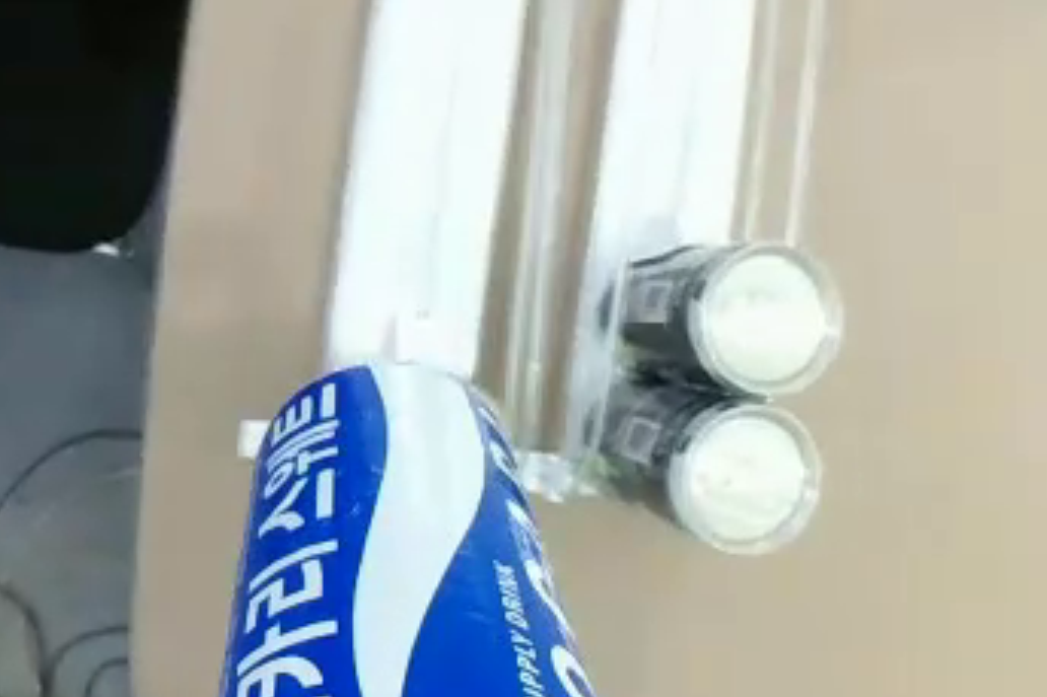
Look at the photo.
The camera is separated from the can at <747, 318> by 36.9 cm.
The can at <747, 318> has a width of 4.9 cm.
